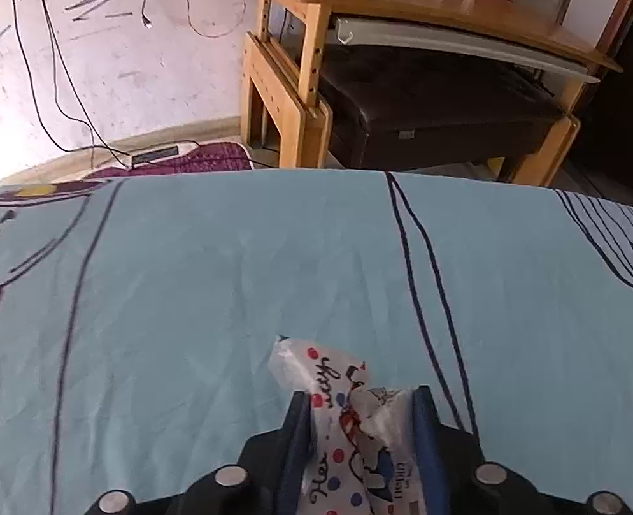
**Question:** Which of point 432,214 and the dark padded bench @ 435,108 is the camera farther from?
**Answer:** dark padded bench @ 435,108

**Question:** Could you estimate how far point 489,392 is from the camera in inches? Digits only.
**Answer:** 5.7

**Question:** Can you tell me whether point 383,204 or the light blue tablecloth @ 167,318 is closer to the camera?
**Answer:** light blue tablecloth @ 167,318

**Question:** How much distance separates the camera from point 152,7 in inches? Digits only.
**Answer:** 39.1

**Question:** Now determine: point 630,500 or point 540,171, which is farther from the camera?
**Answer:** point 540,171

